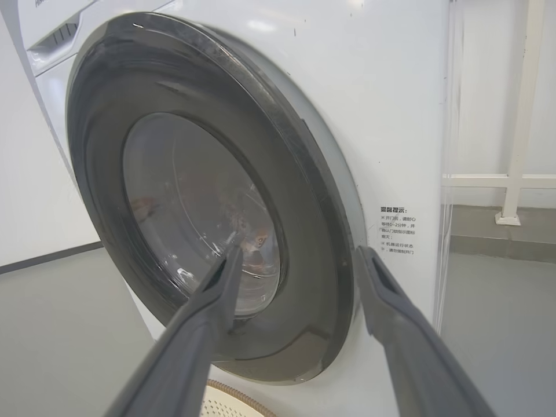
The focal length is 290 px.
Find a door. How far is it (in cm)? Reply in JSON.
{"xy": [319, 231], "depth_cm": 22.4}
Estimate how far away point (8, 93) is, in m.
1.228
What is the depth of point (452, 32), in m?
0.179
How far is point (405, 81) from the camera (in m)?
0.194
